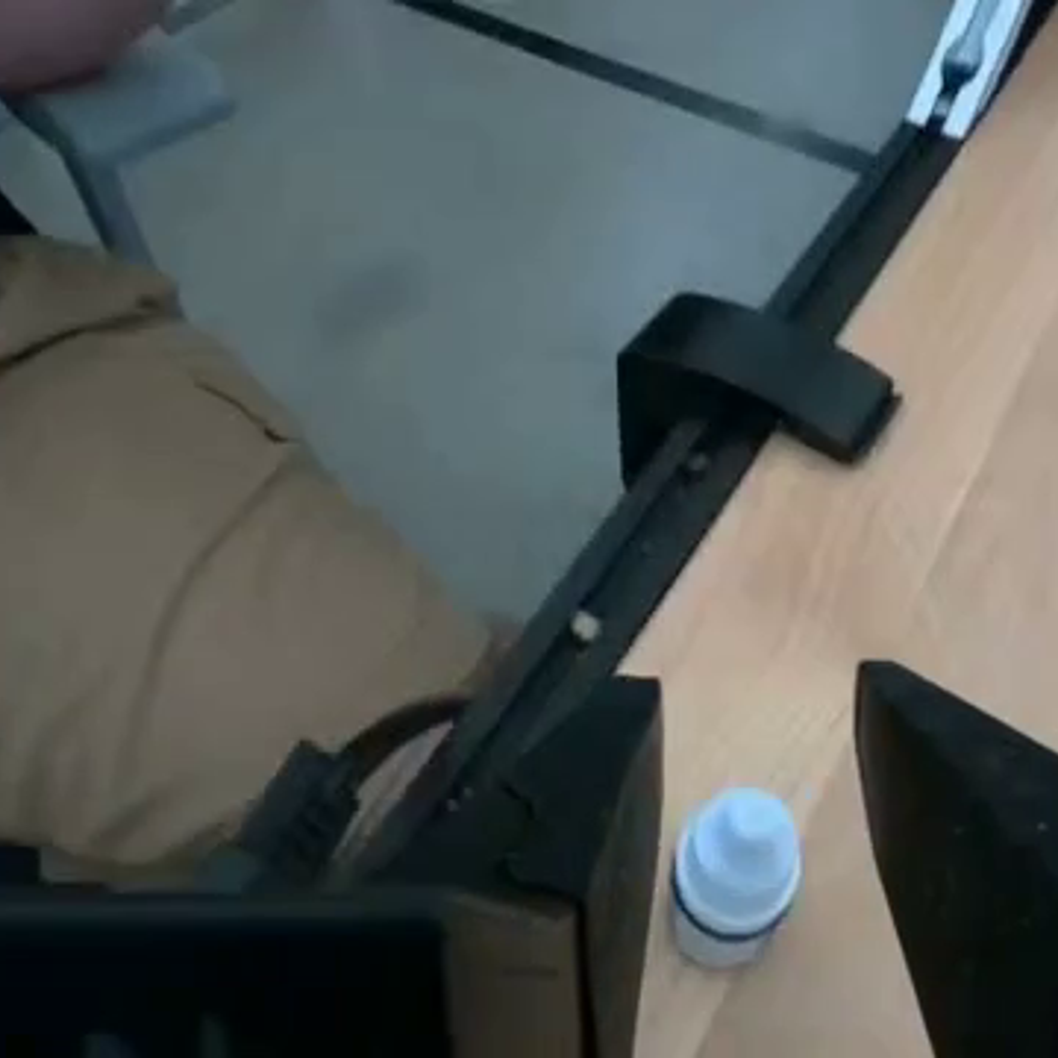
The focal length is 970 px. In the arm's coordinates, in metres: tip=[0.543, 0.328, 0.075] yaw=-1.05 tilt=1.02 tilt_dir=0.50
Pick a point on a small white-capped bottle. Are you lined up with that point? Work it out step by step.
Small white-capped bottle: at (730, 871)
Going straight down, the gripper lands at: (746, 771)
Offset right in the picture ~ -0.002 m
Offset up in the picture ~ -0.012 m
Picture right, in the arm's axes = (cos(yaw), sin(yaw)) = (cos(-1.05), sin(-1.05)) = (0.498, -0.867)
Picture up, in the arm's axes = (-sin(yaw), cos(yaw)) = (0.867, 0.498)
Move = offset right * picture right + offset up * picture up = -0.002 * (0.498, -0.867) + (-0.012) * (0.867, 0.498) = (-0.011, -0.004) m
Goal = tip + move = (0.543, 0.328) + (-0.011, -0.004) = (0.532, 0.324) m
Length of the move = sqrt((-0.011)**2 + (-0.004)**2) = 0.012 m
Lined up (within 0.02 m)? 0.012 < 0.02, so yes
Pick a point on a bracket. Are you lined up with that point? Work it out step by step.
Bracket: at (753, 365)
Going straight down, the gripper lands at: (746, 771)
Offset right in the picture ~ 0.009 m
Offset up in the picture ~ 0.107 m
Picture right, in the arm's axes = (cos(yaw), sin(yaw)) = (cos(-1.05), sin(-1.05)) = (0.498, -0.867)
Picture up, in the arm's axes = (-sin(yaw), cos(yaw)) = (0.867, 0.498)
Move = offset right * picture right + offset up * picture up = 0.009 * (0.498, -0.867) + 0.107 * (0.867, 0.498) = (0.097, 0.045) m
Goal = tip + move = (0.543, 0.328) + (0.097, 0.045) = (0.640, 0.373) m
Length of the move = sqrt(0.097**2 + 0.045**2) = 0.107 m
Lined up (within 0.02 m)? 0.107 >= 0.02, so no
